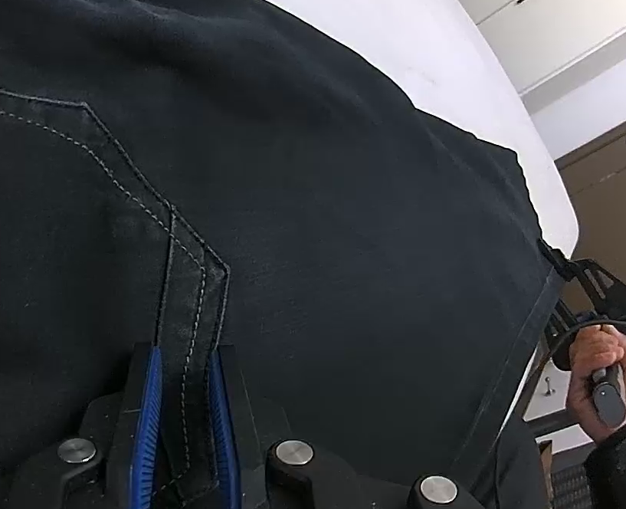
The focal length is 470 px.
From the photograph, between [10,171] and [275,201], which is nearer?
[10,171]

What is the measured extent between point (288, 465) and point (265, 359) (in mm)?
67

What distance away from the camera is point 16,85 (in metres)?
0.102

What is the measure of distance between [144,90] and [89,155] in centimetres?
3.6

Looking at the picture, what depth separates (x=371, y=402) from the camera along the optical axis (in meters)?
0.168

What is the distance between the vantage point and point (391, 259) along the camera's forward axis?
0.667 ft

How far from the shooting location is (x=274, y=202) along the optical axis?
16.5cm

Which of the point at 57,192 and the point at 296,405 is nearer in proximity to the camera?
the point at 57,192

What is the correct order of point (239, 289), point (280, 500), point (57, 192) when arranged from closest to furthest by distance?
point (280, 500), point (57, 192), point (239, 289)

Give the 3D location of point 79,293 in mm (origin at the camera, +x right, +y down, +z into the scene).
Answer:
(-55, 10, 104)

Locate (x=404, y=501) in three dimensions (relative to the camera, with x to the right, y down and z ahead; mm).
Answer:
(19, 43, 77)

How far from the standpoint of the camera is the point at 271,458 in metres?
0.078

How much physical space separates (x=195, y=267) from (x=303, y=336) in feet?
0.146

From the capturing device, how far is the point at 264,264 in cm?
15.3

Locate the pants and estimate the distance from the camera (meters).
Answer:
[14, 222], 0.093 meters

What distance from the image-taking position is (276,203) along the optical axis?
6.52 inches

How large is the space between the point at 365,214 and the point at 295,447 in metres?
0.132

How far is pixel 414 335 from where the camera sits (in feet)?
0.647
